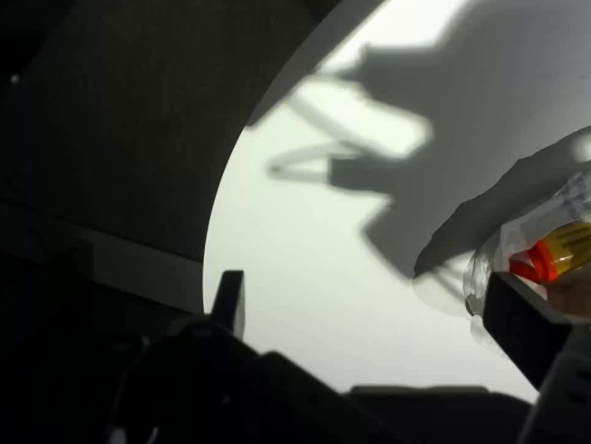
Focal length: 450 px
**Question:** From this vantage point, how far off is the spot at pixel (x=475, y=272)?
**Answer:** 0.509m

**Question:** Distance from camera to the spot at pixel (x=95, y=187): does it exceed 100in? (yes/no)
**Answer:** No

